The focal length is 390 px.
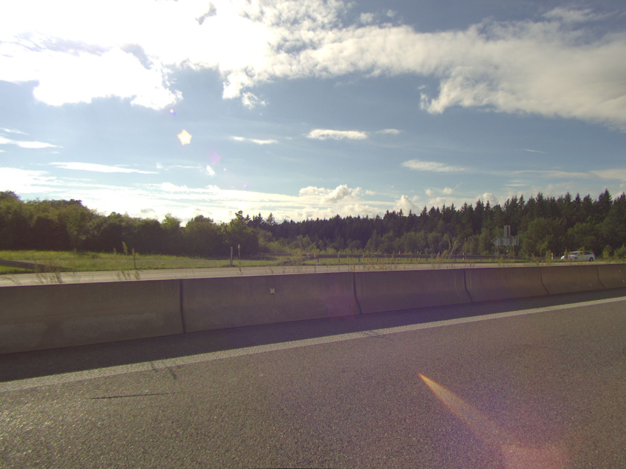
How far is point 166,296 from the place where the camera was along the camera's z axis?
590 centimetres

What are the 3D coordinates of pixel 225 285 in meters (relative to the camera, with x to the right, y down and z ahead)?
(-1.48, 0.83, 6.40)

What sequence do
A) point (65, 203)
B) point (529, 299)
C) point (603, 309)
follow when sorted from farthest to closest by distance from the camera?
point (65, 203) > point (529, 299) > point (603, 309)

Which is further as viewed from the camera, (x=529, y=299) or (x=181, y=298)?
(x=529, y=299)

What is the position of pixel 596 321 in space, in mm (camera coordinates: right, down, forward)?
(5090, 1505, 7180)

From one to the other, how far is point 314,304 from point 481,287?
520 cm

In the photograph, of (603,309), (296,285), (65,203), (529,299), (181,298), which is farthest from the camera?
(65,203)

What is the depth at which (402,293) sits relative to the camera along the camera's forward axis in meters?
8.57

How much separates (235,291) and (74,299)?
238 centimetres

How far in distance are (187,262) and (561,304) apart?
1942 centimetres

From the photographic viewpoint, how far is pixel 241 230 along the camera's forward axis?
127 feet

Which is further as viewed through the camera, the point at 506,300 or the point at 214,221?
the point at 214,221

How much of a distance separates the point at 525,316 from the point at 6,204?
4967 cm

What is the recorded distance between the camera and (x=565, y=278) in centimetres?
1247

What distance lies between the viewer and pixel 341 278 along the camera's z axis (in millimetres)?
7758

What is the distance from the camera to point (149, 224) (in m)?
39.3

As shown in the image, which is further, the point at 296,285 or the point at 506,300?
the point at 506,300

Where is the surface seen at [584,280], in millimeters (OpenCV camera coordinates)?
(8941, 1462, 13145)

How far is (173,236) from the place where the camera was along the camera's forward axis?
39.0 meters

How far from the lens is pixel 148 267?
19.4 meters

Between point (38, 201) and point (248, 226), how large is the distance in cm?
2612

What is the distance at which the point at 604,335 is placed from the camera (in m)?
6.25

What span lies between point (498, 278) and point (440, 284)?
7.70ft
